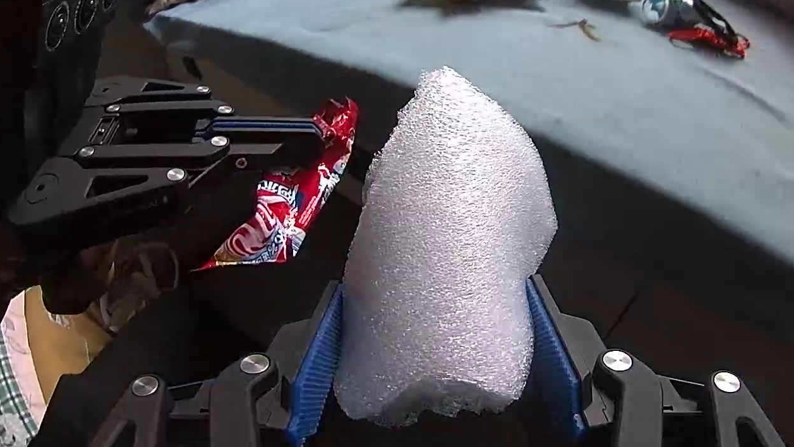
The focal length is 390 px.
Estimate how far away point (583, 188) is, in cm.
16.3
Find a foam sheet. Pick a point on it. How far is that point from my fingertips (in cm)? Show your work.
Where the fingertips would meet: at (438, 303), depth: about 12.9 cm
Foam sheet: at (450, 250), depth: about 9.5 cm
Ahead = object depth - fingertip depth = 9.5 - 12.9 = -3.4 cm
Right of the fingertips: about 0.3 cm
Down from the fingertips: about -2.3 cm
Straight-line distance = sqrt(ahead^2 + right^2 + down^2) = sqrt((-3.4)^2 + 0.3^2 + (-2.3)^2) = 4.1 cm
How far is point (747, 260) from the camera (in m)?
0.123
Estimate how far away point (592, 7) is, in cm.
29.9
